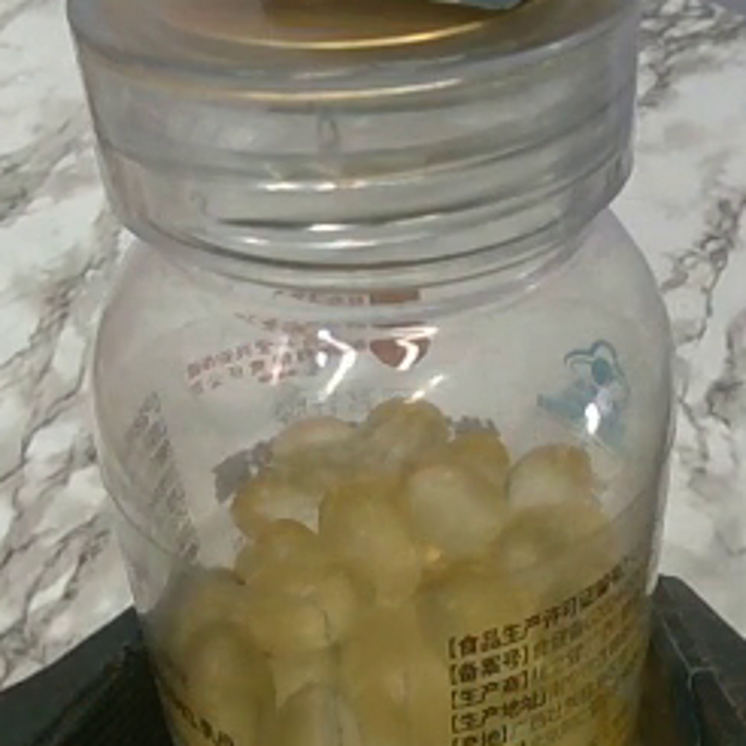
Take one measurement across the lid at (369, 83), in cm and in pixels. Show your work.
True size ≈ 3.5 cm
Opposite edges: (86, 83), (632, 83)
Size in pixels = 632 - 86 = 546 px
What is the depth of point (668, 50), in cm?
65.8
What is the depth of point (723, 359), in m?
0.502
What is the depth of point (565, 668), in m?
0.097
